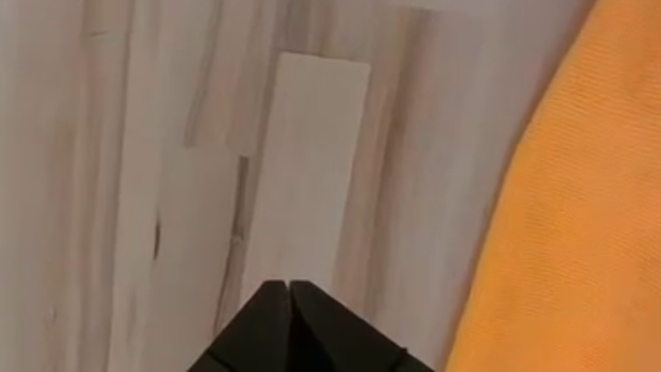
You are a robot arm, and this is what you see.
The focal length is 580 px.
Input: What's the camera's distance to the orange towel at (649, 193)? Roughly is fine.
Output: 26 cm
Input: What's the camera depth reading for pixel (160, 36)? Roughly is fine.
Output: 26 cm
Input: Which lies at the greater depth: pixel (276, 347) or pixel (653, 13)?
Output: pixel (653, 13)
Input: What distance separates pixel (580, 43) from the camera? Roughly is fine.
Output: 25 cm
Input: Is pixel (87, 15) less than 20 cm out from the lens?
Output: no
